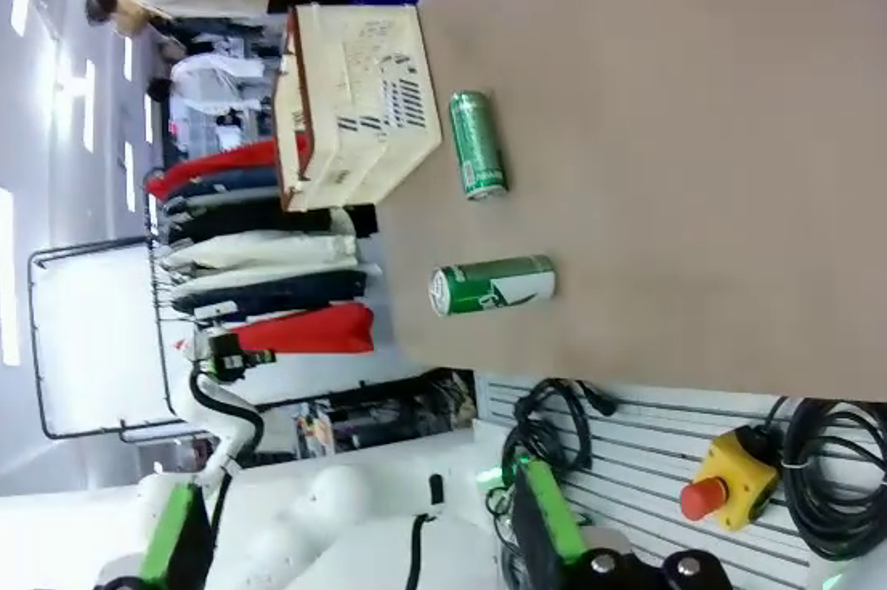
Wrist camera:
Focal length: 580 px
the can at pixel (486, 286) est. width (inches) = 1.9
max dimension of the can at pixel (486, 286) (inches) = 5.4
